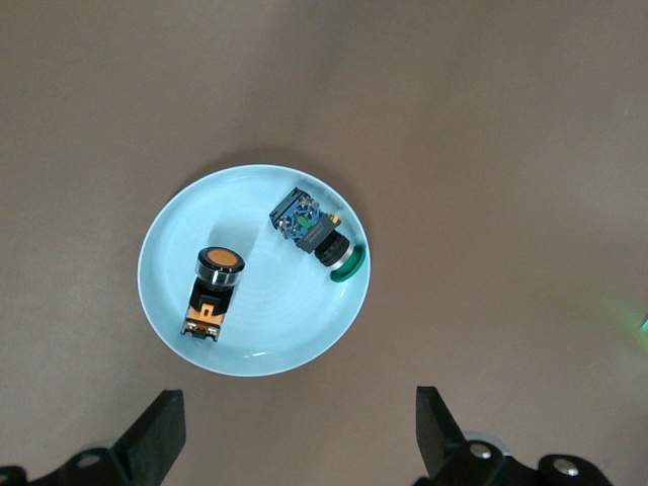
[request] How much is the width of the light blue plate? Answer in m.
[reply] 0.184m
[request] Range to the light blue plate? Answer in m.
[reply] The camera is 0.355m from the light blue plate.
